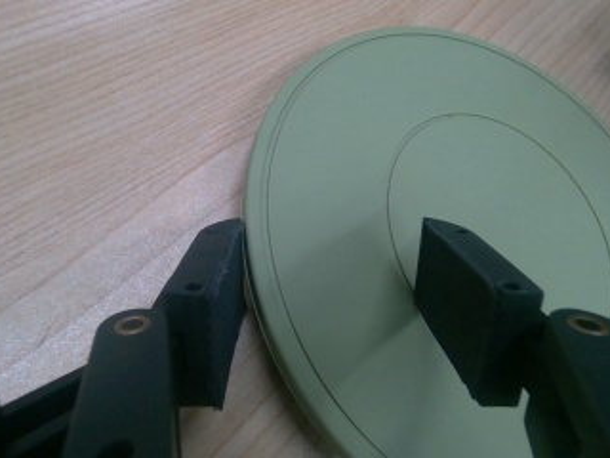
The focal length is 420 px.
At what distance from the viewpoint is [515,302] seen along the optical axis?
6.8 centimetres

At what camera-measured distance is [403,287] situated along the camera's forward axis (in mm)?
98

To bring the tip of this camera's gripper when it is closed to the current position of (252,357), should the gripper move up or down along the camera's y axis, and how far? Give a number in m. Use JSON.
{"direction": "down", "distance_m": 0.025}

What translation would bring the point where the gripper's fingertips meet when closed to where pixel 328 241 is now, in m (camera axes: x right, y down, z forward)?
(0.001, -0.005, -0.017)

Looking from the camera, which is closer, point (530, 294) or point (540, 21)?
point (530, 294)

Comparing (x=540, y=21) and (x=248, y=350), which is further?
(x=540, y=21)

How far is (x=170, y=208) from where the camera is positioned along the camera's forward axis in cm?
11.1

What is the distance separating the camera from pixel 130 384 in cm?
5.2

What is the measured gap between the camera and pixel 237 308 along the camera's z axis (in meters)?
0.084

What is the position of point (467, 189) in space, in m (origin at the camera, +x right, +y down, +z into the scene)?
(0.047, -0.011, 0.122)

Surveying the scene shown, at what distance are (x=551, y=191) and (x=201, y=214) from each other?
0.112 meters

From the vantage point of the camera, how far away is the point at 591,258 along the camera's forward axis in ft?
0.423

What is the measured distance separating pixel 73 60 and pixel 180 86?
31 mm

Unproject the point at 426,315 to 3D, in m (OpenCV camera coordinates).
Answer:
(0.026, 0.019, 0.092)

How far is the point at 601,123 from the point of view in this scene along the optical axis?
167 mm

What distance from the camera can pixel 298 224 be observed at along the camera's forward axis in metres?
0.096

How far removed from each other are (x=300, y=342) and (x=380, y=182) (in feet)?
0.154

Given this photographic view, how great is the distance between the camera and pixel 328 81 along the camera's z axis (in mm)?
121

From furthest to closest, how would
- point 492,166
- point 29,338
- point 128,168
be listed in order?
point 492,166
point 128,168
point 29,338

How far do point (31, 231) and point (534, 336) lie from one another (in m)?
0.109

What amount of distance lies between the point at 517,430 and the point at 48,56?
0.503 feet

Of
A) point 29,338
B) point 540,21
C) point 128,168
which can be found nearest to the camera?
point 29,338

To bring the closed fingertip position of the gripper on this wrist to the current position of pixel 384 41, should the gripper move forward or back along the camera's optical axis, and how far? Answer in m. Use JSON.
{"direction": "forward", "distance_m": 0.026}

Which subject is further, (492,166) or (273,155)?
(492,166)

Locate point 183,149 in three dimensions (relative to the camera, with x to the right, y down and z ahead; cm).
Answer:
(-3.5, -2.3, 11.8)

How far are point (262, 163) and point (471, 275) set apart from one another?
0.053m

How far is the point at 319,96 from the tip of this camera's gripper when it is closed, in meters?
0.045
